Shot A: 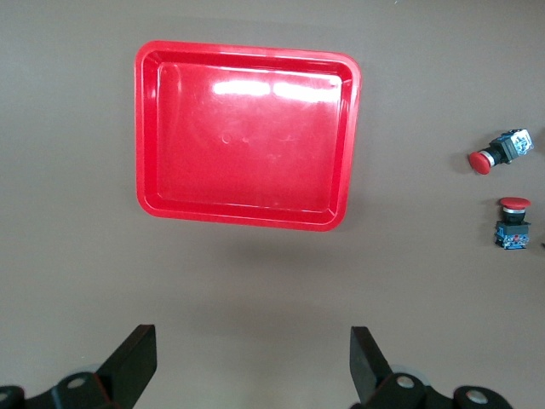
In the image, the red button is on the right.
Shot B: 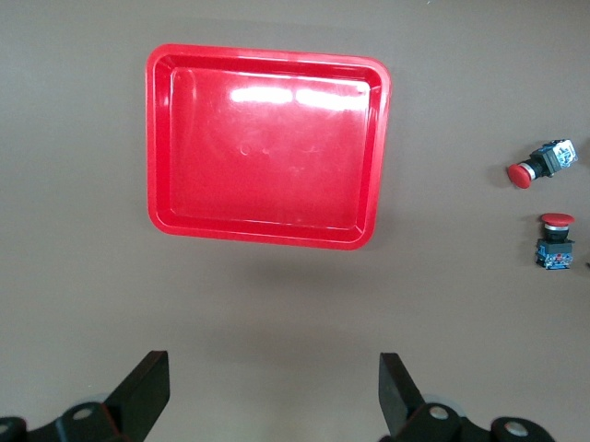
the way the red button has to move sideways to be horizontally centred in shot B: left.
